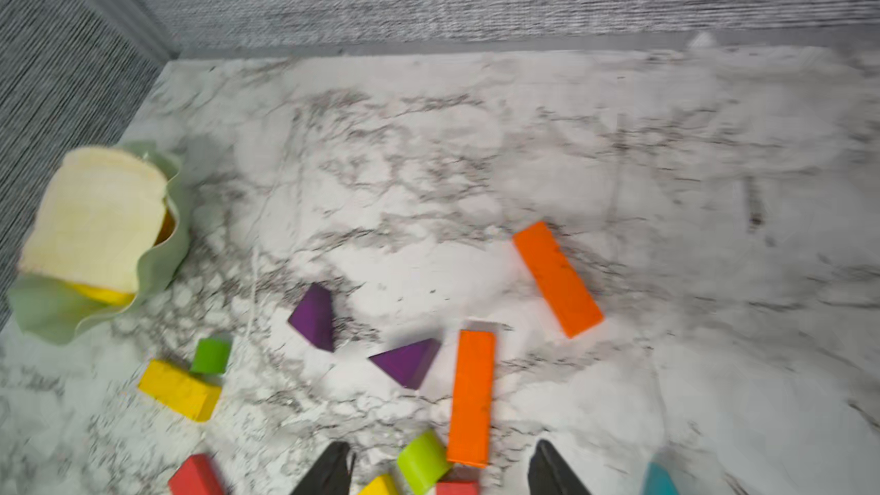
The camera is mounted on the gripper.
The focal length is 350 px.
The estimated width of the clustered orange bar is 30 millimeters.
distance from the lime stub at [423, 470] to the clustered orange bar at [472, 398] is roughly 58 millimeters
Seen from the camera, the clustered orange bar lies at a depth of 260 millimeters.
